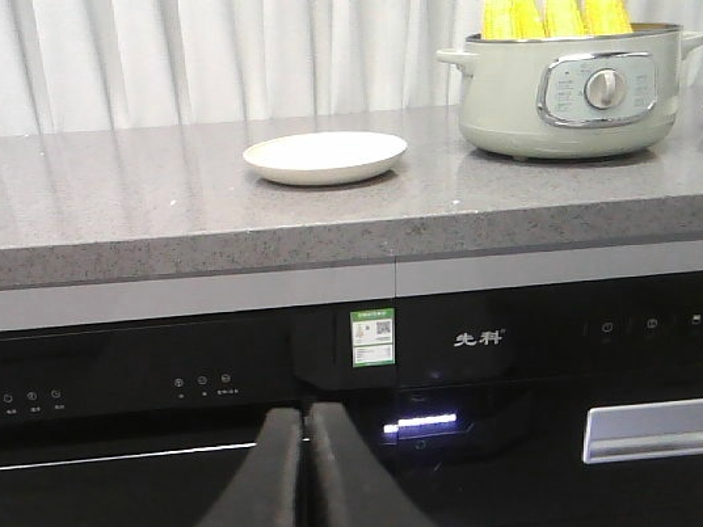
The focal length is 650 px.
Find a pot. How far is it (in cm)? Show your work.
Pixel: (558, 97)
Edge pixels: (570, 39), (577, 156)
Size in the image = √((577 − 570)² + (156 − 39)²) = 117 px
True size ≈ 12.3 cm
Depth = focal length × true size / size in the image = 650 × 12.3 / 117 = 68.3 cm
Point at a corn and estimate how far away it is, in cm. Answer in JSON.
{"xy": [563, 20], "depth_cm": 82.4}
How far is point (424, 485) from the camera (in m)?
0.750
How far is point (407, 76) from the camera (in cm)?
117.2
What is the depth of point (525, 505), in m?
0.771
